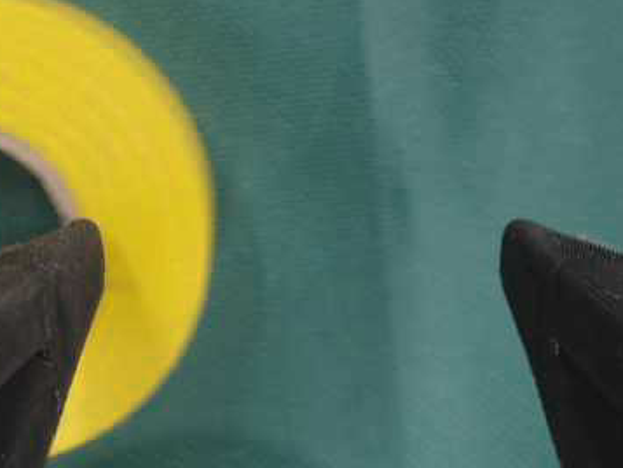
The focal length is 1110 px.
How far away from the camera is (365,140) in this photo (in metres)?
0.188

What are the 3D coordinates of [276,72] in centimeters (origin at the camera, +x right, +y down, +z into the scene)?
(-0.6, -2.7, 18.5)

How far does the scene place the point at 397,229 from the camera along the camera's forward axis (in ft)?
0.630

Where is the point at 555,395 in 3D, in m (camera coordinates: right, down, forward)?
(0.031, 0.021, 0.143)

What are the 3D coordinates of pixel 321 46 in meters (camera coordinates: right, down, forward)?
(0.002, -0.031, 0.185)

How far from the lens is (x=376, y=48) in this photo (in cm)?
18.5

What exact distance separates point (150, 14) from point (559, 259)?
3.22 inches

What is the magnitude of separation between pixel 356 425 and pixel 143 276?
0.169 feet

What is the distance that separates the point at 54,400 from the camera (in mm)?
148

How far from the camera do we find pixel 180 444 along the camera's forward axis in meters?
0.200

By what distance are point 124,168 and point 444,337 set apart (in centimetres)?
6.5

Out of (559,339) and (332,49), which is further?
(332,49)

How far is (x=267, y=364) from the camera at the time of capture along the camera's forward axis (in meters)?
0.197

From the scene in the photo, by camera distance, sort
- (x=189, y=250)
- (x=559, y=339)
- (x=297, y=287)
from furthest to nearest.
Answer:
(x=297, y=287) → (x=189, y=250) → (x=559, y=339)

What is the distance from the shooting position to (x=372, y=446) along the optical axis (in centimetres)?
20.1

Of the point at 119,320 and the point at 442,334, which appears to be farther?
the point at 442,334

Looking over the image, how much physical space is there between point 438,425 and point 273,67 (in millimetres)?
70

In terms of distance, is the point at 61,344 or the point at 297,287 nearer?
the point at 61,344

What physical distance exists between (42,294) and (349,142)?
6.8 centimetres

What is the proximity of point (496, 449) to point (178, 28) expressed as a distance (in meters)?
0.093

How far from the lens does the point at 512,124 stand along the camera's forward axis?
0.188 m

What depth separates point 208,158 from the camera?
188 mm

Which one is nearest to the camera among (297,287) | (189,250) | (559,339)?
(559,339)
